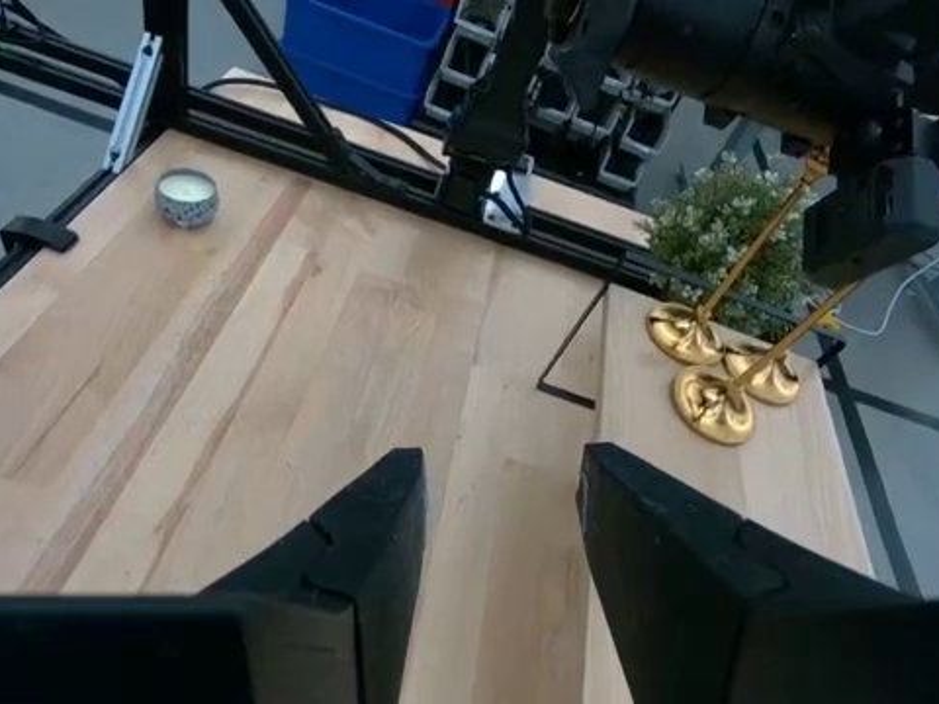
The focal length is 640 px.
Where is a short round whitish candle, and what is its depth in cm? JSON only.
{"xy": [188, 198], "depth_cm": 63.7}
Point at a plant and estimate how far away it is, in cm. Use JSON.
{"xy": [711, 221], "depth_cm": 61.3}
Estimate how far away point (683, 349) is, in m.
0.497
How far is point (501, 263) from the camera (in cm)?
76.7
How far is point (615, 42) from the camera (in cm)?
26.0
